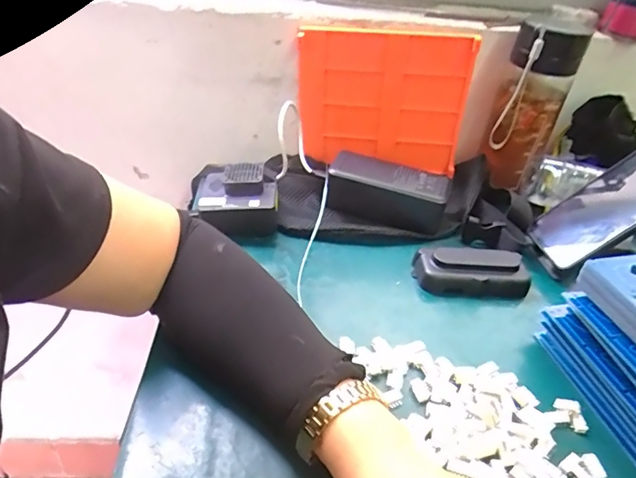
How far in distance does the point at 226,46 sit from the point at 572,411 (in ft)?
1.568

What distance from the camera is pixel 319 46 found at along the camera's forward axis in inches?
20.70

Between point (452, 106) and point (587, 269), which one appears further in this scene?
point (452, 106)

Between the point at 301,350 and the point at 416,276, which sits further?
the point at 416,276

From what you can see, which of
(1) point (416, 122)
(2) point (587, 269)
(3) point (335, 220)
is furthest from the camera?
(1) point (416, 122)

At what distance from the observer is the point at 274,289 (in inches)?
13.79

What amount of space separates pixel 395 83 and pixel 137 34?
11.57 inches

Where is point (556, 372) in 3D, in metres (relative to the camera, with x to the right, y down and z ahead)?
(0.195, 0.109, 0.382)

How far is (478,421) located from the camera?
330mm

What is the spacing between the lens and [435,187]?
500mm

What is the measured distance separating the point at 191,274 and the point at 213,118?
29.1 centimetres

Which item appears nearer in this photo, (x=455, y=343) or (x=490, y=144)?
(x=455, y=343)

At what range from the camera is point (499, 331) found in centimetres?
42.0

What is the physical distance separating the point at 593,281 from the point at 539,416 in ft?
0.349

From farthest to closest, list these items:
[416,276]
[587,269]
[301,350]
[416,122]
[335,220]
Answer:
[416,122] → [335,220] → [416,276] → [587,269] → [301,350]

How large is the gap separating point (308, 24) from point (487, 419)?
1.408 ft

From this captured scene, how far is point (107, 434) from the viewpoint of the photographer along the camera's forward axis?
0.993 metres

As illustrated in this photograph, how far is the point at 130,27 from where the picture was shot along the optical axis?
516 millimetres

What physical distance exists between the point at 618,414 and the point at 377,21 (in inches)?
17.30

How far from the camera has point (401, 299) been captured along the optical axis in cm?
43.7

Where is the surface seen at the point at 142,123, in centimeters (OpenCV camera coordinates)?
(-21.5, -14.1, 57.2)

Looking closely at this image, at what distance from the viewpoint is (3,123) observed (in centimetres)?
23.1

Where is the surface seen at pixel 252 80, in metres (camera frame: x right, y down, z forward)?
(-0.076, -0.185, 0.546)
